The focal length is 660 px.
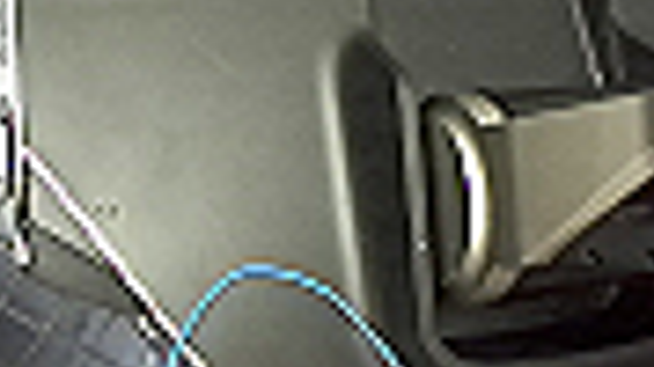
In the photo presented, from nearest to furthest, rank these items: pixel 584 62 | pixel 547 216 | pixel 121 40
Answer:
pixel 547 216 → pixel 121 40 → pixel 584 62

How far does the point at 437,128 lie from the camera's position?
0.377 m

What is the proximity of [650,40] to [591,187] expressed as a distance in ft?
0.912

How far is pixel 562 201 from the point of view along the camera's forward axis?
0.306 m

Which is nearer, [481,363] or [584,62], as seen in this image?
[481,363]

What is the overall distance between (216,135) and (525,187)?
183 millimetres

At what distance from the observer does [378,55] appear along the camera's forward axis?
41.0cm

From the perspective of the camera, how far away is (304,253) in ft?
1.314

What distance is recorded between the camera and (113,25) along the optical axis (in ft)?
1.325

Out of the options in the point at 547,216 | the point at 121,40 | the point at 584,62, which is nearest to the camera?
the point at 547,216

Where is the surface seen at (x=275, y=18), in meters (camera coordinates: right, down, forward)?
(-0.033, -0.106, 0.429)

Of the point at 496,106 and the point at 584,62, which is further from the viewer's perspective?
the point at 584,62

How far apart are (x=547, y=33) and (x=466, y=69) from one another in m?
0.080

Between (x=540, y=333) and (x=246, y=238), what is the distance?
21.3 cm

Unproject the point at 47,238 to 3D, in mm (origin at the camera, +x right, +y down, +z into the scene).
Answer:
(-182, 36, 420)

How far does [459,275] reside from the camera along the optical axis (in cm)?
36.3

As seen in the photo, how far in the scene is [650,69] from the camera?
50.7 cm

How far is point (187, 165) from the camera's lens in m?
0.393

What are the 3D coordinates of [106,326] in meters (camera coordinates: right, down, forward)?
(-0.228, 0.148, 0.662)

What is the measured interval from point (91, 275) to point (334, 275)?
0.170 metres

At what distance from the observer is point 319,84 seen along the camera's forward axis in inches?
16.75

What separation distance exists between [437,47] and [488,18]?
0.171 feet
